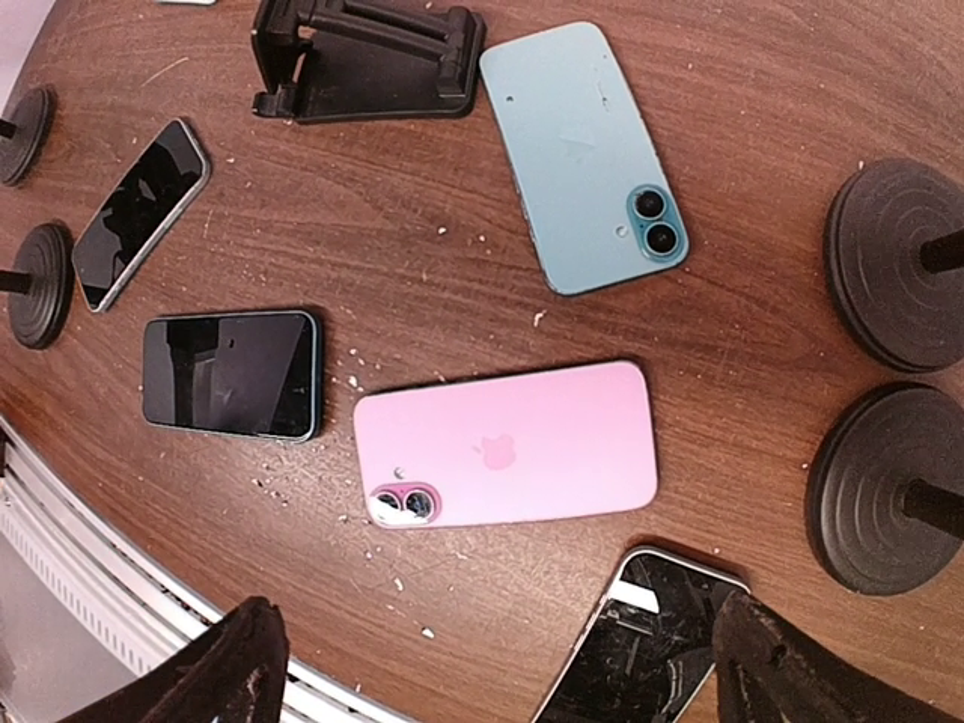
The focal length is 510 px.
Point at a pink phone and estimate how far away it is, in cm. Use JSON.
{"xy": [544, 445], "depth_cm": 23.6}
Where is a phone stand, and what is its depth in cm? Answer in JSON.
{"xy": [372, 61], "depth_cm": 25.9}
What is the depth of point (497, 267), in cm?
24.9
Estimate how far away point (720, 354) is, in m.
0.23
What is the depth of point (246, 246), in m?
0.28
